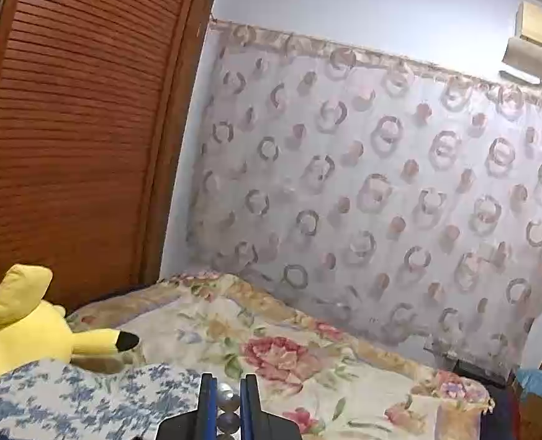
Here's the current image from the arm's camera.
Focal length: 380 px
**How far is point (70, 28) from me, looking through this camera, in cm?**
Its depth is about 86 centimetres.

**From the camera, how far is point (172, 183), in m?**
Roughly 2.24 metres from the viewpoint.

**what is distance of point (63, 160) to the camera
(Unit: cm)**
The camera is 98 centimetres from point (63, 160).

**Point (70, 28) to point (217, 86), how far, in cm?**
Approximately 150 centimetres.

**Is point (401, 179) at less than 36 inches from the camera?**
no

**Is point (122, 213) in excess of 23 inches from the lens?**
yes

